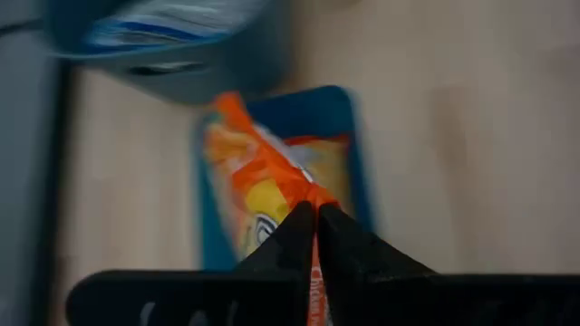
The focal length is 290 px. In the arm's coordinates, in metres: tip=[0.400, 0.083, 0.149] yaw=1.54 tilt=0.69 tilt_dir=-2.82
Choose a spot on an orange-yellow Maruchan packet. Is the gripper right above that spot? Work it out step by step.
Orange-yellow Maruchan packet: at (263, 182)
Where the gripper would land: (352, 236)
Gap right in the picture: about -0.031 m
Gap up in the picture: about 0.020 m
Picture right, in the arm's axes = (cos(yaw), sin(yaw)) = (cos(1.54), sin(1.54)) = (0.031, 1.000)
Picture up, in the arm's axes = (-sin(yaw), cos(yaw)) = (-1.000, 0.031)
Move = gap right * picture right + gap up * picture up = -0.031 * (0.031, 1.000) + 0.020 * (-1.000, 0.031) = (-0.021, -0.030) m
Goal = tip + move = (0.400, 0.083) + (-0.021, -0.030) = (0.379, 0.053) m
Length of the move = sqrt((-0.021)^2 + (-0.030)^2) = 0.037 m
Lined up (within 0.02 m)? 0.037 >= 0.02, so no
